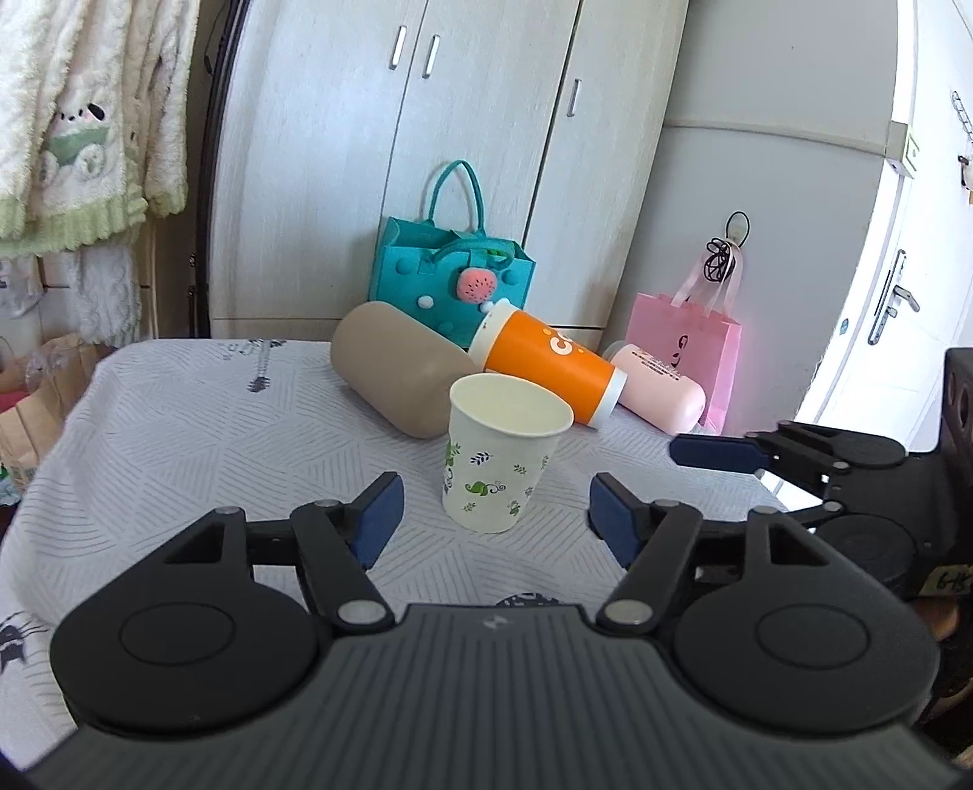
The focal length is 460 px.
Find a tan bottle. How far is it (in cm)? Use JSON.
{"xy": [396, 367], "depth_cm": 31.2}
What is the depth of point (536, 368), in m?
0.391
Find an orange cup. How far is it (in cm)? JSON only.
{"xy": [550, 371], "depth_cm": 39.0}
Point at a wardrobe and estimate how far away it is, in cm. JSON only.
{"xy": [486, 151], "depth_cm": 90.7}
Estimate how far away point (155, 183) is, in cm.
58.3
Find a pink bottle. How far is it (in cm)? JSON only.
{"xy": [660, 389], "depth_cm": 42.4}
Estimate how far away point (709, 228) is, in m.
0.974
